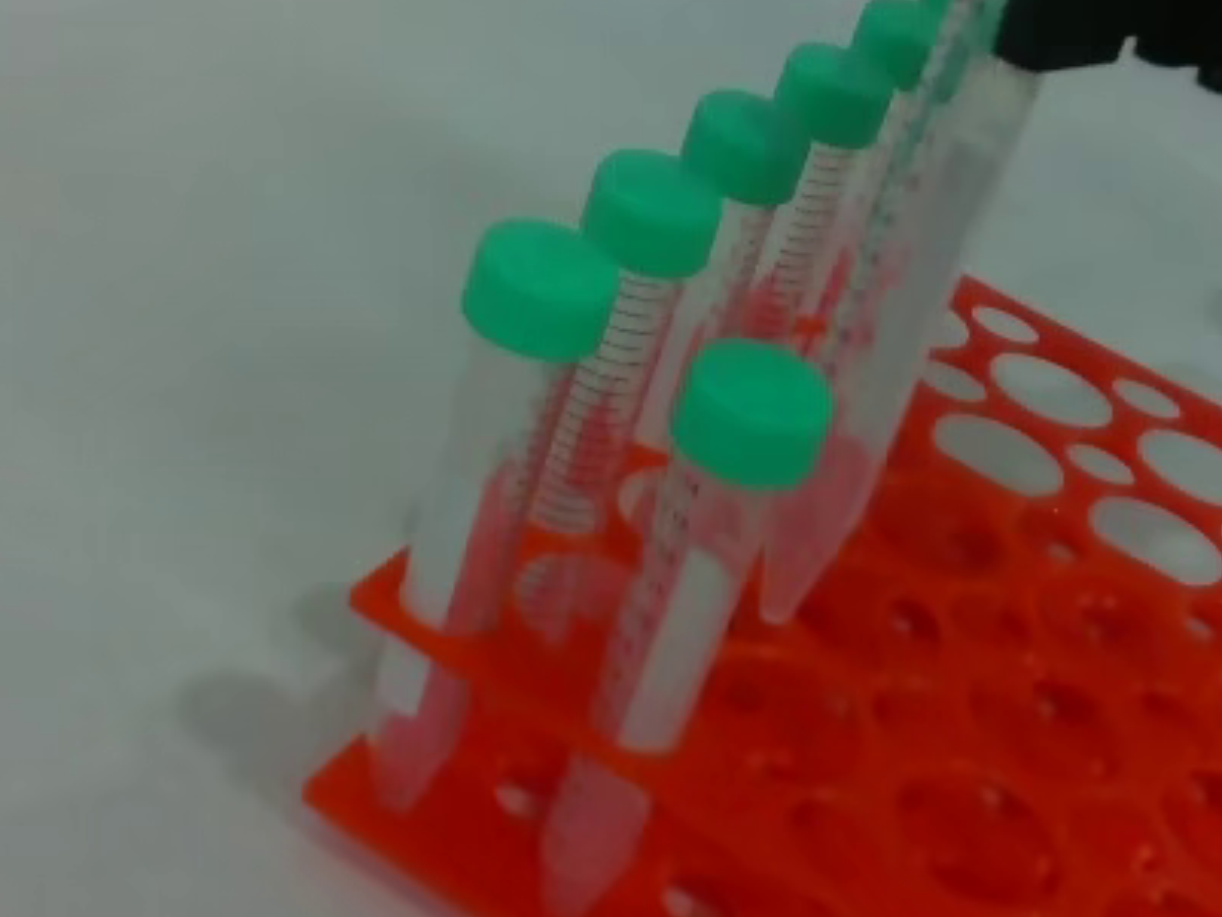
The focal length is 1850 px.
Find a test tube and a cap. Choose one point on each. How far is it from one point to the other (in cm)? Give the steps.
Test tube: pixel (537, 300), depth ~ 25.3 cm
Cap: pixel (754, 412), depth ~ 24.6 cm
Difference in the image plane ~ 3.3 cm
Depth difference = 25.3 - 24.6 = 0.7 cm
Distance = sqrt(difference in the image plane**2 + depth difference**2) = sqrt(3.3**2 + 0.7**2) = 3.4 cm
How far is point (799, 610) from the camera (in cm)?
33.6
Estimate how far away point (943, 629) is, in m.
0.34
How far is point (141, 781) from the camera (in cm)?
31.5
